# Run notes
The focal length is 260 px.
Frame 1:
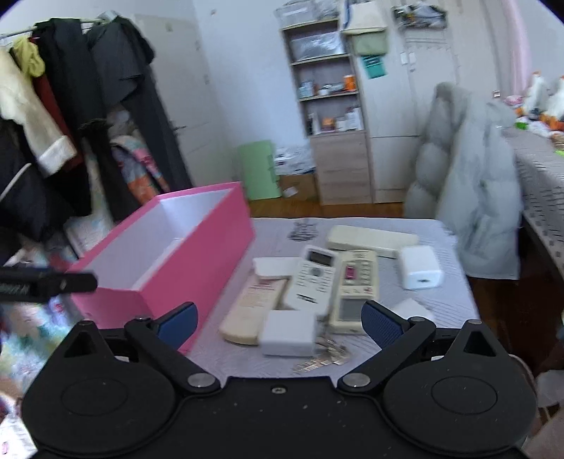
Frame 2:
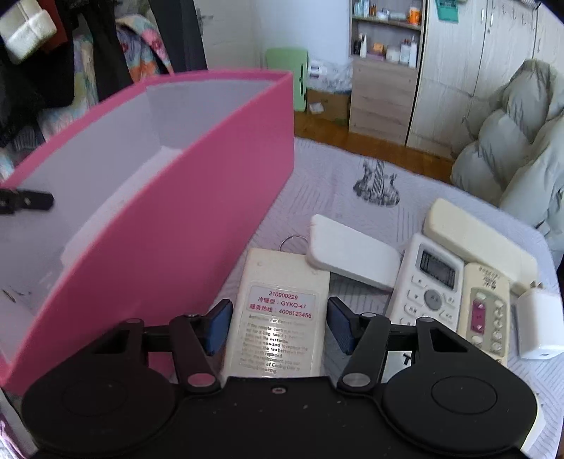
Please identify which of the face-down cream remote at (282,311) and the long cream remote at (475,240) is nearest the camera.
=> face-down cream remote
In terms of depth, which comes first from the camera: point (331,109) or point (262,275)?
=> point (262,275)
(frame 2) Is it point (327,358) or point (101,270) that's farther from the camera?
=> point (327,358)
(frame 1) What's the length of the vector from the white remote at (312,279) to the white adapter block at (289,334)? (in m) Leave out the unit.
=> 0.095
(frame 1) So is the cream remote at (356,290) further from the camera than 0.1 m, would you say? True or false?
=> True
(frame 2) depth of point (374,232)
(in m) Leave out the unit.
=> 0.230
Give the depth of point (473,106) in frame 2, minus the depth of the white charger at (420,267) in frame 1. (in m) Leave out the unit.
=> 0.895
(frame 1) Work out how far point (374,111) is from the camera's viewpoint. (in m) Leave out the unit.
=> 1.666
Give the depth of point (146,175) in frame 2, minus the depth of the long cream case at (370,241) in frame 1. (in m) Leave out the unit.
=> -0.093
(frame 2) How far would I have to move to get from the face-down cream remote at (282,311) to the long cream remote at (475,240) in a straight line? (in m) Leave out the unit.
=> 0.203
